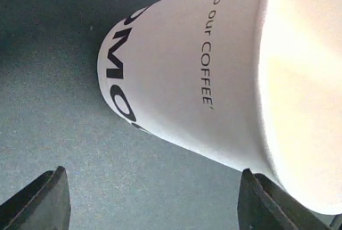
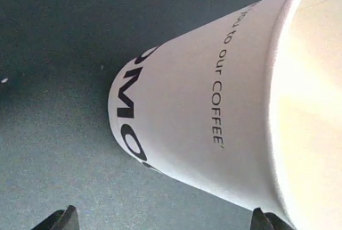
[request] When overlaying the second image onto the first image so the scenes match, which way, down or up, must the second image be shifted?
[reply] up
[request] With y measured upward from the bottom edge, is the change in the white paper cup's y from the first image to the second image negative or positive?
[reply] negative
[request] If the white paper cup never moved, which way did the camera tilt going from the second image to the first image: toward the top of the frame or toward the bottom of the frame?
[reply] toward the bottom of the frame
